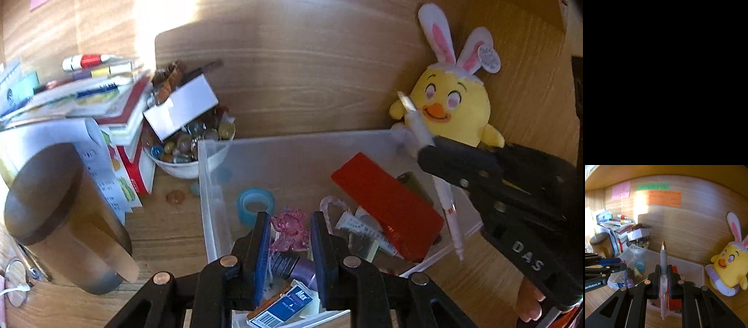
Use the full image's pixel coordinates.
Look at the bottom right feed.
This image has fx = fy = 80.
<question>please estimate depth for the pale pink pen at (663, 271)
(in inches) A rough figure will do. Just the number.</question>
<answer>4</answer>
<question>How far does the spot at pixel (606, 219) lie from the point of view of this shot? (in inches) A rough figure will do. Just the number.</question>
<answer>12</answer>
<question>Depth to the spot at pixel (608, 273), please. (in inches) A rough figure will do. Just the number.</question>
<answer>4</answer>
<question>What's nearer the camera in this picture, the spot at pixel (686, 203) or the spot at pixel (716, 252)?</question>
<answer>spot at pixel (686, 203)</answer>
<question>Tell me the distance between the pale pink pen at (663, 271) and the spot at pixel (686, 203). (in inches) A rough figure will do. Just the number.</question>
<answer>10</answer>
